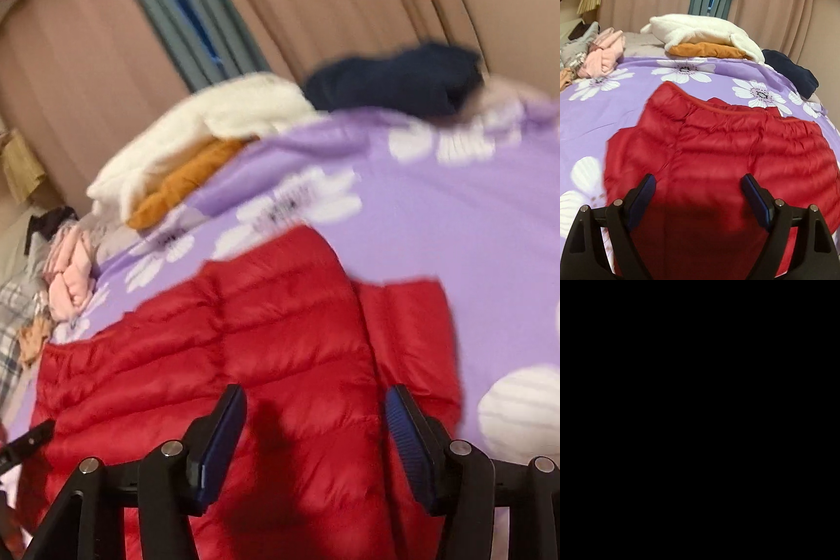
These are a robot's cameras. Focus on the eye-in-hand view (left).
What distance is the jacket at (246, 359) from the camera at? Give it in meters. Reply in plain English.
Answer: That's 0.152m.
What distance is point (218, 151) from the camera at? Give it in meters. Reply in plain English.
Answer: Point (218, 151) sits about 0.483m away.
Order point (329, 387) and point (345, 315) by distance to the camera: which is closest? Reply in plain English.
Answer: Point (329, 387), by the look of it.
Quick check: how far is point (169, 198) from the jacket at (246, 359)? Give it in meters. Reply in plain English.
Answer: Around 0.451m, point to point.
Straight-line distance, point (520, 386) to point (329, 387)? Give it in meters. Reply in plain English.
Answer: Somewhere around 0.099m.
